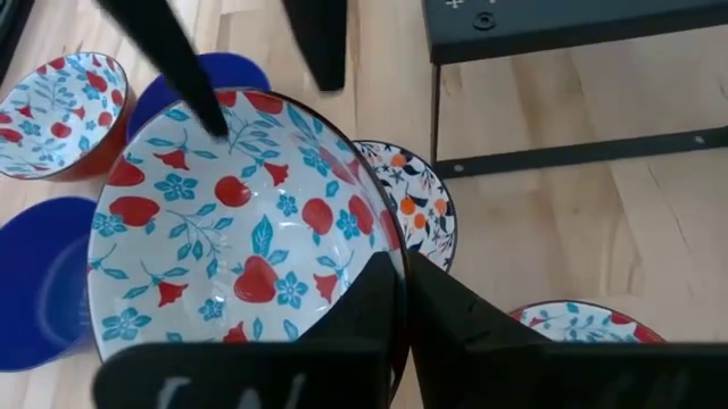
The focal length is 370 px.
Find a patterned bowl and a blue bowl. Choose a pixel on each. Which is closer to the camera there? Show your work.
Patterned bowl: pixel (243, 223), depth ≈ 15.5 cm
Blue bowl: pixel (43, 236), depth ≈ 28.4 cm
Comparison: 15.5 < 28.4
Answer: patterned bowl
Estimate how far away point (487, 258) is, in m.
0.255
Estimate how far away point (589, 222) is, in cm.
25.4
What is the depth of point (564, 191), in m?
0.264
